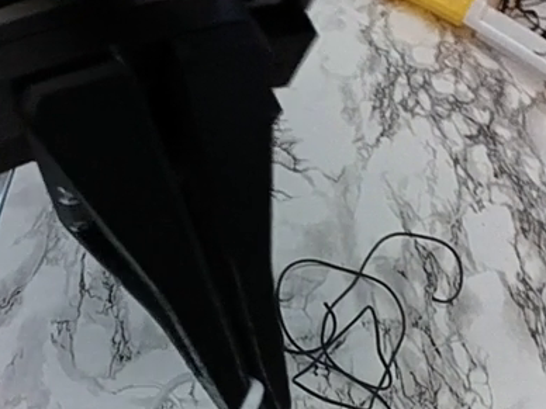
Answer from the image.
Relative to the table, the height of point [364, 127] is 0.0 cm.
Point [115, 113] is 21.7 cm above the table.
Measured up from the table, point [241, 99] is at 21.0 cm.
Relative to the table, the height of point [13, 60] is 22.7 cm.
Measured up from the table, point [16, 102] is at 22.1 cm.
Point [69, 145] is 21.6 cm above the table.
